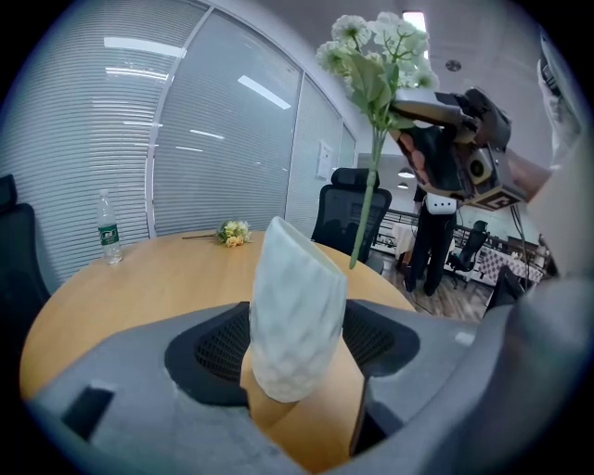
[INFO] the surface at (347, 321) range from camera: 8.0 cm
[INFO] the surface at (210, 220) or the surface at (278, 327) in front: The surface at (278, 327)
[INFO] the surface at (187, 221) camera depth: 70.3 cm
